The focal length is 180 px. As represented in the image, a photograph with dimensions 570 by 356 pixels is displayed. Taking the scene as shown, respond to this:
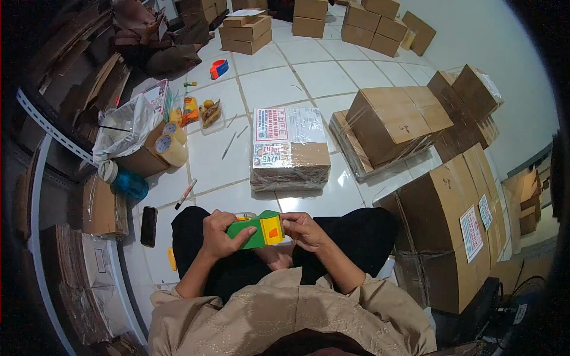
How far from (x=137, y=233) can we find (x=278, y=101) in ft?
4.521

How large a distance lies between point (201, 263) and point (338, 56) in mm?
1317

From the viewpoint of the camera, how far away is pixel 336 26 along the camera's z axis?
123.8cm

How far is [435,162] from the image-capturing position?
732 mm

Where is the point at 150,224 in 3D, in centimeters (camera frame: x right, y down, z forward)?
(-54.3, 19.1, 56.6)

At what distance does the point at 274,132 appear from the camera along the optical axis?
53.4 cm

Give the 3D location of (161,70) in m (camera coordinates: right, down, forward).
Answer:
(-0.817, -0.696, 0.836)

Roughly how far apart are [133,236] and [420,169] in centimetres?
135.9

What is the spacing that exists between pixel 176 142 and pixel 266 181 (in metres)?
0.390

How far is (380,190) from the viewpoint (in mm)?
680

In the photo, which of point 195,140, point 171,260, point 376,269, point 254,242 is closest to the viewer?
point 254,242

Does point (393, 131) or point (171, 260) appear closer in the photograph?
point (393, 131)

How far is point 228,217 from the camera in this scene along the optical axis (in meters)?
0.327

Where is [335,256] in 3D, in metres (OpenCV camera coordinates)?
(0.109, 0.174, 0.365)

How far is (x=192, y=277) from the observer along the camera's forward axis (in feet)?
0.976

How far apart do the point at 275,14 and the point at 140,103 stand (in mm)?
1508

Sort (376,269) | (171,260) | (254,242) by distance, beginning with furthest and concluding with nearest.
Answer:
(171,260)
(376,269)
(254,242)

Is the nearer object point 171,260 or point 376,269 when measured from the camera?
point 376,269

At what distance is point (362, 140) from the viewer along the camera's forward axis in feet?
2.000

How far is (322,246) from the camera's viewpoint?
0.368 metres

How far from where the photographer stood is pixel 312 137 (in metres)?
0.532

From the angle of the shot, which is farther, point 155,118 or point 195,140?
point 195,140

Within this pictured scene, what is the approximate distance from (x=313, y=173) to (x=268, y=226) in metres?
0.257
